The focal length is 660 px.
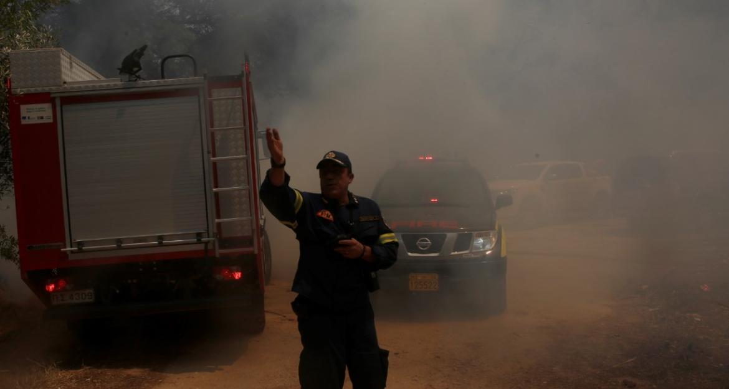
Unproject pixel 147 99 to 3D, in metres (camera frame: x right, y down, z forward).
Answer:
(-1.81, -0.79, 5.46)

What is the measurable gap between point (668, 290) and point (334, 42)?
24.2ft

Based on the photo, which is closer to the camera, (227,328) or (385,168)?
(227,328)

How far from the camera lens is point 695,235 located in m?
12.4

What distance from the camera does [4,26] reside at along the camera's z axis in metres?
5.98

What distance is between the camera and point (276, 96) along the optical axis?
44.2 feet

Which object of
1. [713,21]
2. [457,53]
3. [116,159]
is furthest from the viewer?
[457,53]

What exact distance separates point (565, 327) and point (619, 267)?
3.55 m

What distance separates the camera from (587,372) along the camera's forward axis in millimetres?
5047

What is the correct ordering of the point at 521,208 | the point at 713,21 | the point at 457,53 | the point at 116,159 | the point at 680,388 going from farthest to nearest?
the point at 521,208, the point at 457,53, the point at 713,21, the point at 116,159, the point at 680,388

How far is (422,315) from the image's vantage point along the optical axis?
7.14 meters

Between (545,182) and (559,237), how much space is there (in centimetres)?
261

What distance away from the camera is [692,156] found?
15930 millimetres

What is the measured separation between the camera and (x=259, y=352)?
19.5 ft

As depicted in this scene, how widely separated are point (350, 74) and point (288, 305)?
5.97 m

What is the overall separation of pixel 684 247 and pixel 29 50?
10.0 m

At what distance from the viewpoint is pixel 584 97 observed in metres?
12.7

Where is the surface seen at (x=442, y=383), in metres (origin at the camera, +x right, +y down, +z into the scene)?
(0.59, 1.44, 5.00)

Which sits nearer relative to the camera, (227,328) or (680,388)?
(680,388)

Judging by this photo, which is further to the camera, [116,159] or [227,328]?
[227,328]

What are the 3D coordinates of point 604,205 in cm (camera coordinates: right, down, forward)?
(620, 27, 1694)

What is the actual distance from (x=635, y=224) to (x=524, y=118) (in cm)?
337

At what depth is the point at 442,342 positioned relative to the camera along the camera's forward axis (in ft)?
20.1
